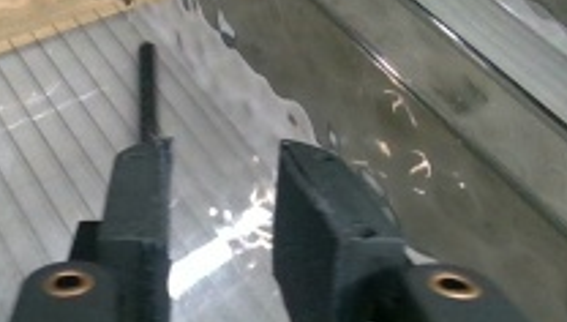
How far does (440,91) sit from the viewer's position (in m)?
0.20

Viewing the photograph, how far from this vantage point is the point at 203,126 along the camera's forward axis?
0.766 feet

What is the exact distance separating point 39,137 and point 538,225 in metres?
0.16

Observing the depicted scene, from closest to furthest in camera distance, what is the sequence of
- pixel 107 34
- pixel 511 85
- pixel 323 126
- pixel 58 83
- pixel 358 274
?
pixel 358 274
pixel 511 85
pixel 323 126
pixel 58 83
pixel 107 34

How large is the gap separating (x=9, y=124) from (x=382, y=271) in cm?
17.6

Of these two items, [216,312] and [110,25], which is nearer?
[216,312]

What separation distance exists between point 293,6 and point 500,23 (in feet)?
0.59

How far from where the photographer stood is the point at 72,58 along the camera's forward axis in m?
0.23

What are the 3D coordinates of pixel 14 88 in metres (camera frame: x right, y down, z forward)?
(-0.105, -0.029, 0.218)

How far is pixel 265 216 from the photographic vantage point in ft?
0.72

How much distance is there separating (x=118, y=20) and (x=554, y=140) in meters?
0.17

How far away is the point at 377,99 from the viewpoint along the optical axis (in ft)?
0.58

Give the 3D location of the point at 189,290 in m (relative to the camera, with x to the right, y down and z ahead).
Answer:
(-0.031, 0.043, 0.193)

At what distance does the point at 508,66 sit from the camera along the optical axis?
0.31m

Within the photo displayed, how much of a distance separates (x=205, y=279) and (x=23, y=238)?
0.206 ft

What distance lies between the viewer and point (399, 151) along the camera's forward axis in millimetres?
180

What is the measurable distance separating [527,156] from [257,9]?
93mm

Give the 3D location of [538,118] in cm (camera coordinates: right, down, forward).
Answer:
(6.8, -1.2, 17.7)

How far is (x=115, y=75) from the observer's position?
0.775ft

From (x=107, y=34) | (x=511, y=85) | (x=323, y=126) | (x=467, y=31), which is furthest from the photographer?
(x=467, y=31)

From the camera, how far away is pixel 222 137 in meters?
0.23

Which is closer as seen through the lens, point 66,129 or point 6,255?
point 6,255

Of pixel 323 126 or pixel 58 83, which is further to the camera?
pixel 58 83
